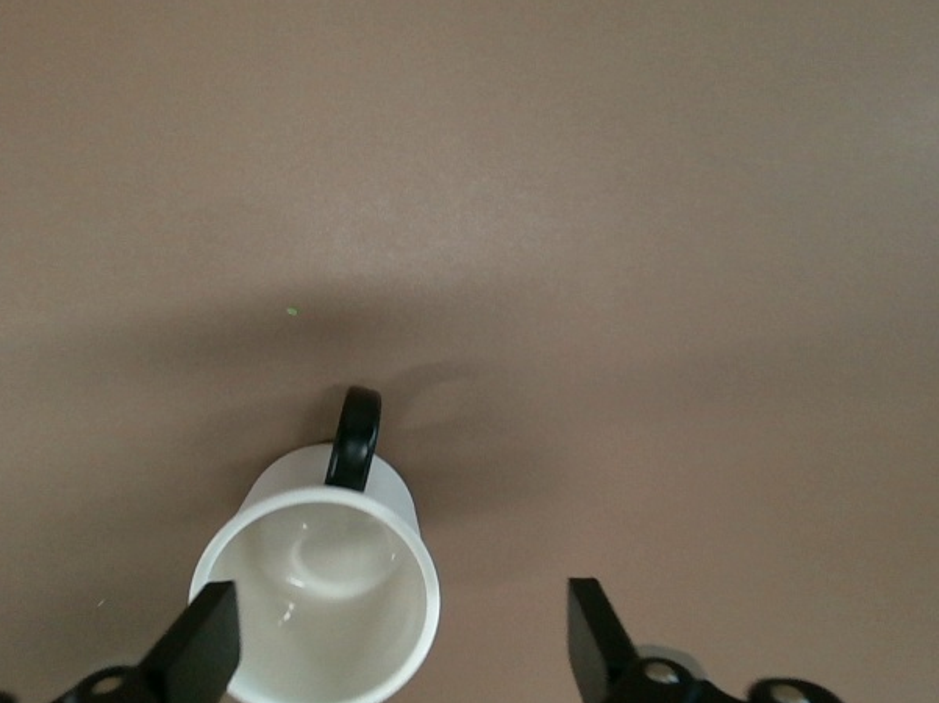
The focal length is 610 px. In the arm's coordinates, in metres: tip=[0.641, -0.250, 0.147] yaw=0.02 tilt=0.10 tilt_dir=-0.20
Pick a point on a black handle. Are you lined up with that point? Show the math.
Black handle: at (357, 430)
Where the gripper would land: (390, 447)
Gap right in the picture ≈ -0.016 m
Gap up in the picture ≈ 0.022 m
Picture right, in the arm's axes = (cos(yaw), sin(yaw)) = (cos(0.02), sin(0.02)) = (1.000, 0.020)
Picture up, in the arm's axes = (-sin(yaw), cos(yaw)) = (-0.020, 1.000)
Move = gap right · picture right + gap up · picture up = -0.016 · (1.000, 0.020) + 0.022 · (-0.020, 1.000) = (-0.016, 0.022) m
Goal = tip + move = (0.641, -0.250) + (-0.016, 0.022) = (0.625, -0.228) m
Distance to move = √((-0.016)² + 0.022²) = 0.027 m
Lined up (within 0.02 m)? 0.027 ≥ 0.02, so no
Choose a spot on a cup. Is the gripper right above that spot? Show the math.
Cup: at (322, 552)
Where the gripper would land: (390, 447)
Gap right in the picture ≈ -0.037 m
Gap up in the picture ≈ -0.055 m
Picture right, in the arm's axes = (cos(yaw), sin(yaw)) = (cos(0.02), sin(0.02)) = (1.000, 0.020)
Picture up, in the arm's axes = (-sin(yaw), cos(yaw)) = (-0.020, 1.000)
Move = gap right · picture right + gap up · picture up = -0.037 · (1.000, 0.020) + (-0.055) · (-0.020, 1.000) = (-0.036, -0.056) m
Goal = tip + move = (0.641, -0.250) + (-0.036, -0.056) = (0.605, -0.306) m
Distance to move = √((-0.036)² + (-0.056)²) = 0.067 m
Lined up (within 0.02 m)? 0.067 ≥ 0.02, so no
